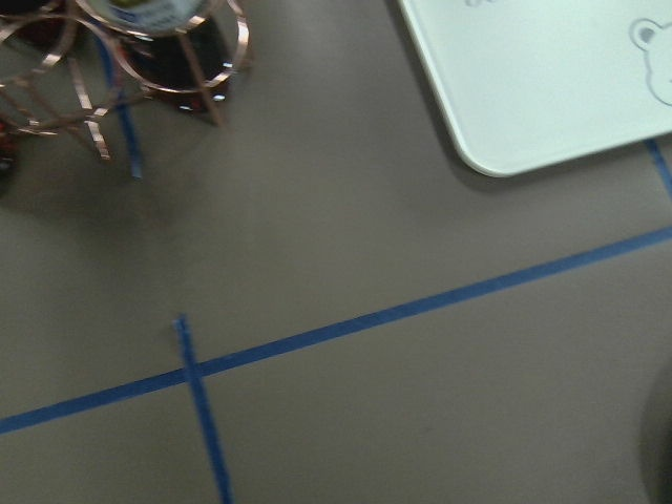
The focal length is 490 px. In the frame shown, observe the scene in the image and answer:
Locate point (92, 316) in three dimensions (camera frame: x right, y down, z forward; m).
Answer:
(-0.164, 0.042, 0.329)

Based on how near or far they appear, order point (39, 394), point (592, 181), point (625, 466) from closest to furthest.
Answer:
point (39, 394) → point (625, 466) → point (592, 181)

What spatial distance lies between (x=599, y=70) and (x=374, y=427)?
336mm

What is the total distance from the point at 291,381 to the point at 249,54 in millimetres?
248

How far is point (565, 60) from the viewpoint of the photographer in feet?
1.308

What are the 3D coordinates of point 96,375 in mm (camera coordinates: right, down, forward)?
(-159, 80, 323)

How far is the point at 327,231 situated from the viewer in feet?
1.172

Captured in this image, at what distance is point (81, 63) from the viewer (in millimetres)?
362

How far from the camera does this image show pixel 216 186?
0.353 meters

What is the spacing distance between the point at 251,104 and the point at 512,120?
20.4 cm

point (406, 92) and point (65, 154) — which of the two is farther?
point (406, 92)

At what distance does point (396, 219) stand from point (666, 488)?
27.1 cm

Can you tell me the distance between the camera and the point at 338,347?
1.128ft

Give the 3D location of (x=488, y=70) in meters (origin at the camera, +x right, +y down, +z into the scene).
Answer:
(0.122, -0.148, 0.392)

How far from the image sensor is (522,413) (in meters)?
0.345

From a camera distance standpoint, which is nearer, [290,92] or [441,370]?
[441,370]

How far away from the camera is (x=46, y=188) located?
342mm

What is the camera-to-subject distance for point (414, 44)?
0.393 metres

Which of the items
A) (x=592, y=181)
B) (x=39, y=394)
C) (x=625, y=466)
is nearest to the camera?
(x=39, y=394)

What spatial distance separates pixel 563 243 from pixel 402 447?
19.3 cm

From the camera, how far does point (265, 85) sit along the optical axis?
1.218 feet

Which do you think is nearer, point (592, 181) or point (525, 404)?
point (525, 404)

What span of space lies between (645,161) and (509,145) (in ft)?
0.372
